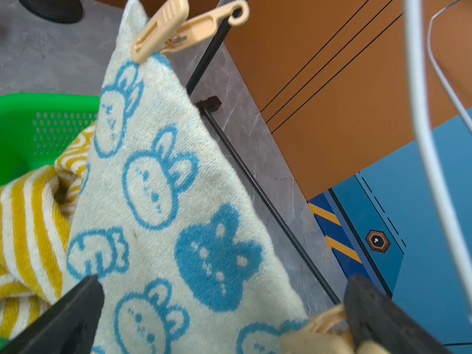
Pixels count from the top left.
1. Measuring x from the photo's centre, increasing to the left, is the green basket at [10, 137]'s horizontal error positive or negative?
positive
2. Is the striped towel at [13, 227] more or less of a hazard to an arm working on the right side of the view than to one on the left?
less
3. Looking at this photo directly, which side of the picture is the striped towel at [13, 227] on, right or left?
left
